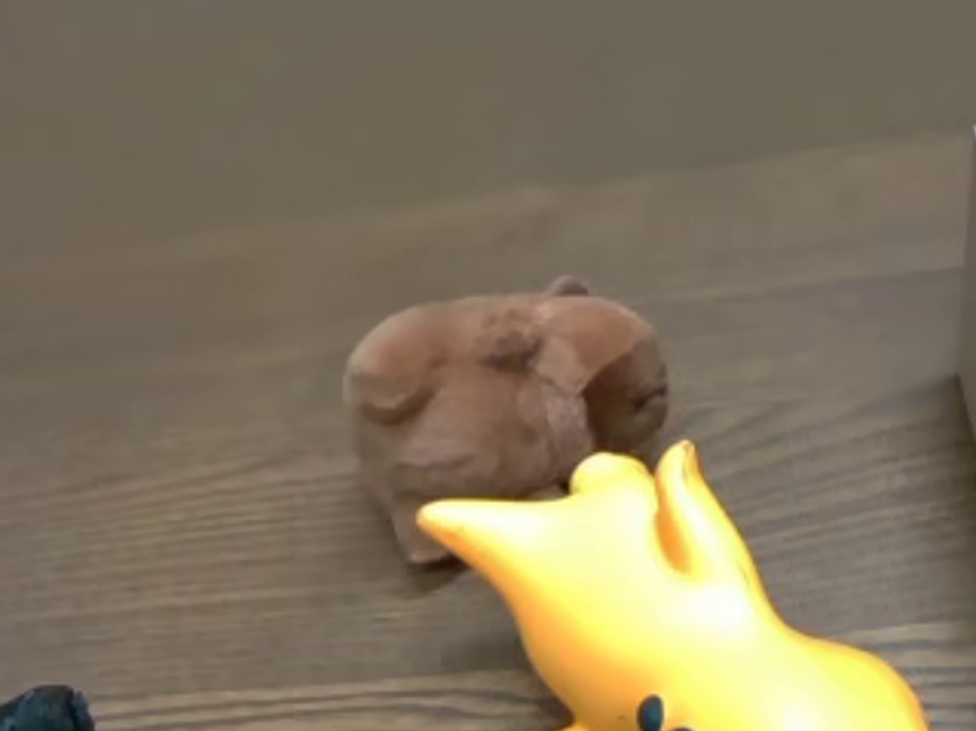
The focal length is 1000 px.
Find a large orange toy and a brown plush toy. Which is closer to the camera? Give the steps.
Large orange toy: at (754, 723), depth ≈ 20.4 cm
Brown plush toy: at (503, 383), depth ≈ 32.6 cm
Depths: 20.4 < 32.6
Closer to the camera: large orange toy
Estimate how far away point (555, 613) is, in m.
0.255
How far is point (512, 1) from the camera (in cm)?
55.4
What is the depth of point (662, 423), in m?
0.363
